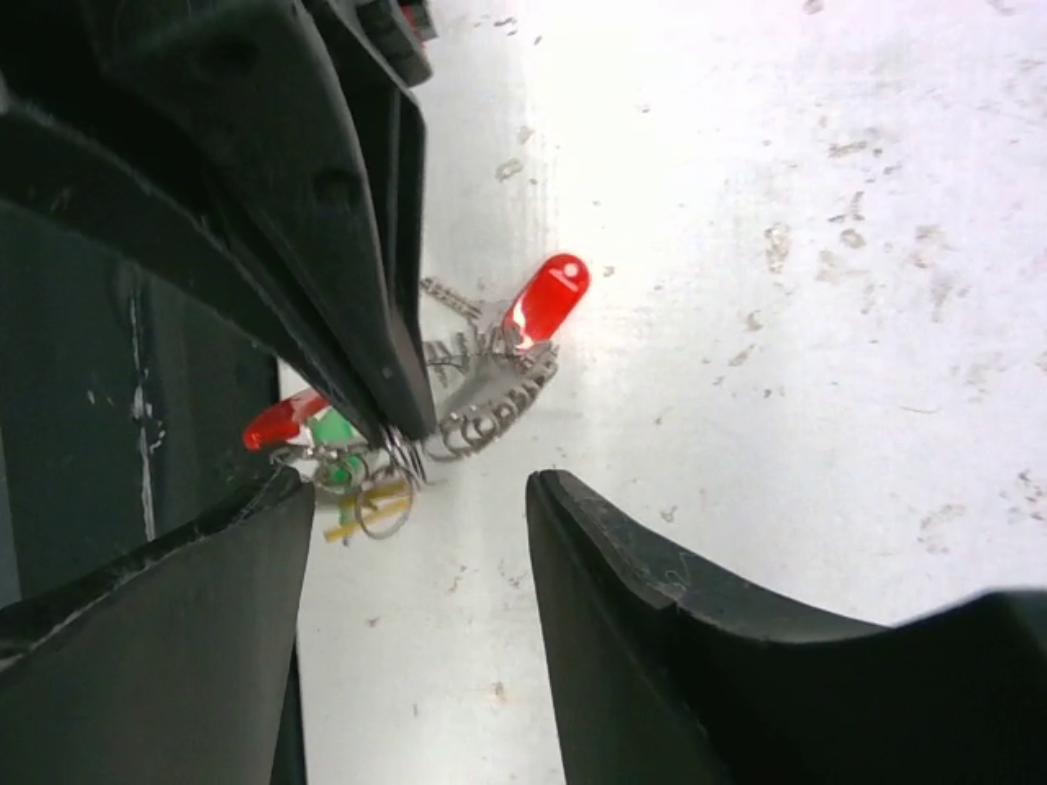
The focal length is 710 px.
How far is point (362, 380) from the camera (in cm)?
15.7
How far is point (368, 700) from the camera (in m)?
0.350
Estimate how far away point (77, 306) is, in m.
0.330
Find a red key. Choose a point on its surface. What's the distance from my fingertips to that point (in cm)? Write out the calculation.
Where the fingertips would meet: pixel (415, 478), depth ≈ 14.9 cm
Red key: pixel (553, 293), depth ≈ 31.4 cm
Forward = object depth − fingertip depth = 31.4 − 14.9 = 16.5 cm
Right of the fingertips ≈ 5.8 cm
Down from the fingertips ≈ -6.1 cm
Total distance = √(forward² + right² + down²) = √(16.5² + 5.8² + (-6.1)²) = 18.5 cm
